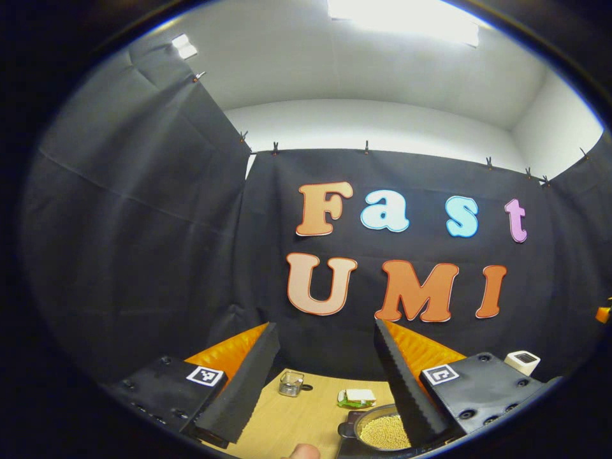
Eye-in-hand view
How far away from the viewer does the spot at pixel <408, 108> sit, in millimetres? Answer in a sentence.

The spot at pixel <408, 108> appears at a camera distance of 1904 millimetres.

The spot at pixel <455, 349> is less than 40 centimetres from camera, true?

Nope.

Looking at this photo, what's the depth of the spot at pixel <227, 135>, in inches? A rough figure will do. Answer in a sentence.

Along the camera's viewing axis, the spot at pixel <227, 135> is 36 inches out.

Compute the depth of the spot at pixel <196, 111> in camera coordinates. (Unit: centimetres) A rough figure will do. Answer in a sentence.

In camera coordinates, the spot at pixel <196, 111> has a depth of 61 centimetres.

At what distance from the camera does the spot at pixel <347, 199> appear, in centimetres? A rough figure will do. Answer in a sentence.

Looking through the camera, the spot at pixel <347, 199> is about 100 centimetres away.

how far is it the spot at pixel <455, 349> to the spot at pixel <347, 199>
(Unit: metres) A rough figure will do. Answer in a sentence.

The segment joining the spot at pixel <455, 349> and the spot at pixel <347, 199> has a length of 1.03 metres.

